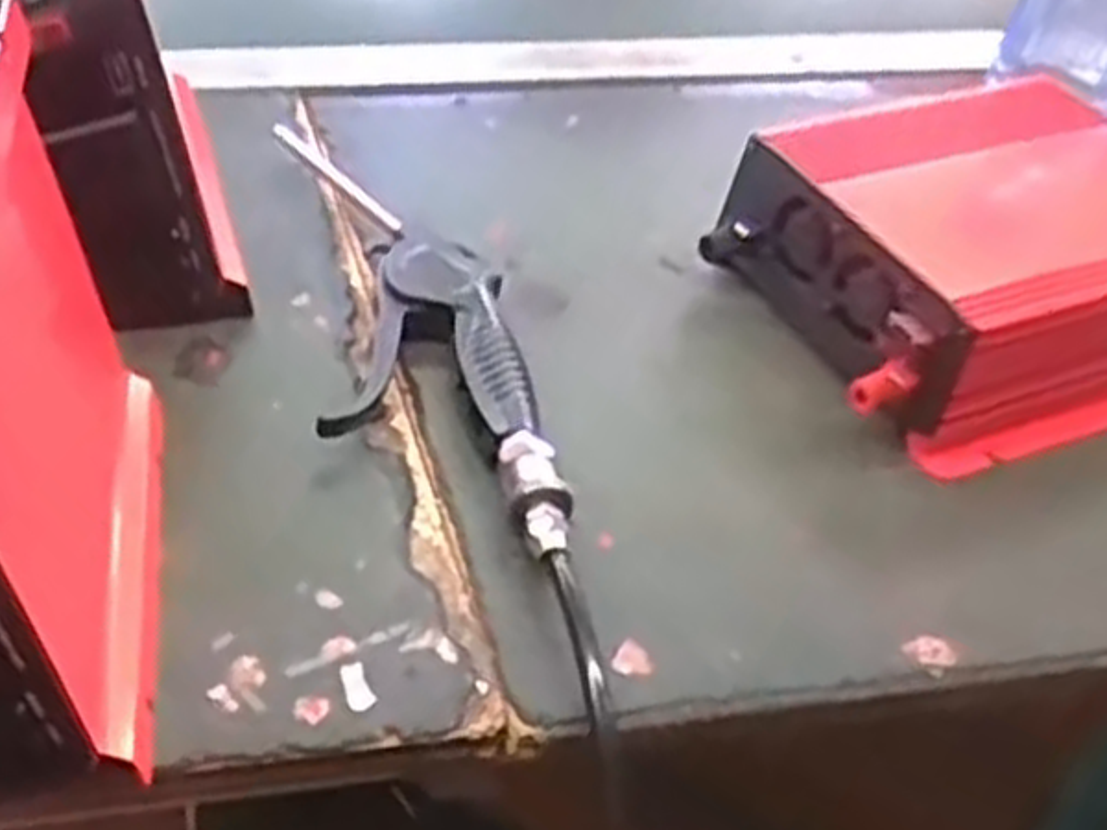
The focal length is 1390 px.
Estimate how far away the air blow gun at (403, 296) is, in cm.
56.5
